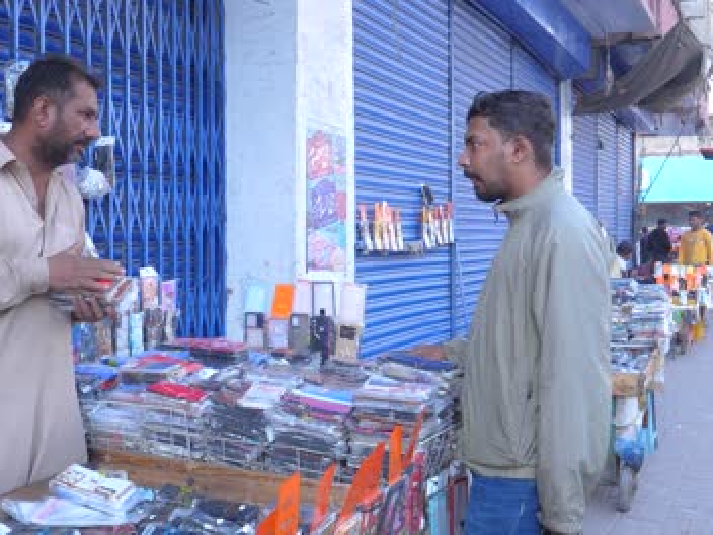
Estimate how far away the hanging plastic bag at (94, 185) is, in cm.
401.4
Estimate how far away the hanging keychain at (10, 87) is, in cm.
369.8
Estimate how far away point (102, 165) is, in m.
4.16
